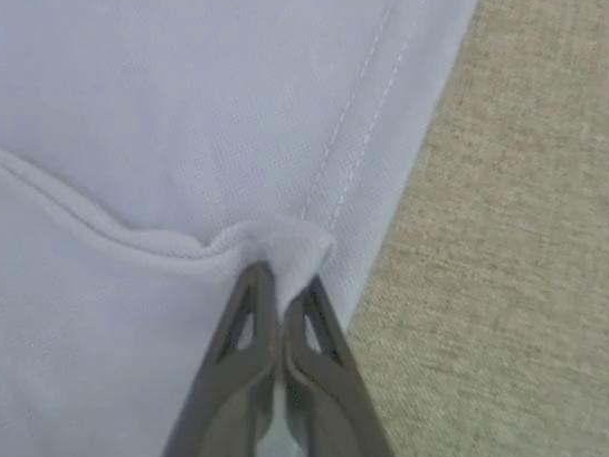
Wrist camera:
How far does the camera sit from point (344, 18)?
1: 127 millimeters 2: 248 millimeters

1: 127 millimeters

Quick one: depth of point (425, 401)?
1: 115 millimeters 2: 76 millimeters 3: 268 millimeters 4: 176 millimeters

1: 115 millimeters

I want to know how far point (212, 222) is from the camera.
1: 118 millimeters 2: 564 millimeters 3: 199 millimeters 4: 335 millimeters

1: 118 millimeters

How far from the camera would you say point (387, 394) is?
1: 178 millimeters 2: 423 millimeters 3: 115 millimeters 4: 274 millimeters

3: 115 millimeters

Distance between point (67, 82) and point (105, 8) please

20 millimeters

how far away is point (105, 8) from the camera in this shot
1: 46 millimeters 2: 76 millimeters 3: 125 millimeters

3: 125 millimeters

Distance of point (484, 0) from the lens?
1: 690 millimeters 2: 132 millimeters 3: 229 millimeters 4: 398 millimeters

2: 132 millimeters

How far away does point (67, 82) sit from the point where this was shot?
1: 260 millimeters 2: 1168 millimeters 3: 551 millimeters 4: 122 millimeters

4: 122 millimeters

